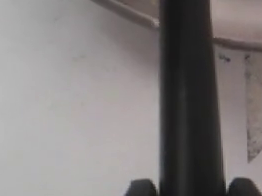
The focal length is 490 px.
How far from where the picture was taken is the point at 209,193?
11.1cm

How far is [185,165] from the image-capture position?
0.372ft

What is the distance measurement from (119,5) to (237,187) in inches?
3.41

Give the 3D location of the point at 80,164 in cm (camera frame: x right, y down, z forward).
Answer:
(-1.8, 2.4, 17.8)

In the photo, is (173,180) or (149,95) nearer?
(173,180)

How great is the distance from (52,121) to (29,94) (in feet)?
0.043

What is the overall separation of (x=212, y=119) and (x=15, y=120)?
0.296 feet

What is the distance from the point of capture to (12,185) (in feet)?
0.604

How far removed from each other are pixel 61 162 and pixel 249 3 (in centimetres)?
8.6

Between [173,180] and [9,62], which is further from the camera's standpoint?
[9,62]

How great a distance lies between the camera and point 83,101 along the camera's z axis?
0.588 ft

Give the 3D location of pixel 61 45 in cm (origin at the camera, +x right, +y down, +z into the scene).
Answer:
(-2.5, -1.9, 18.3)

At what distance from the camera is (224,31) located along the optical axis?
16.1 centimetres

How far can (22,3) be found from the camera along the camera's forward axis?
187 mm

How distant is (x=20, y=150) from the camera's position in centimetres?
18.4

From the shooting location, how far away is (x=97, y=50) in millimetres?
179

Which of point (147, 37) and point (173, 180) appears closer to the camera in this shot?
point (173, 180)

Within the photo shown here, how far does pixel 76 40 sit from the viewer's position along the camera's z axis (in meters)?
0.181

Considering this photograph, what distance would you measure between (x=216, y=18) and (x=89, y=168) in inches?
2.71

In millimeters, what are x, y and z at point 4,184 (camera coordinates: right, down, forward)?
(-46, 32, 185)

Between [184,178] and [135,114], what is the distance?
0.064 metres
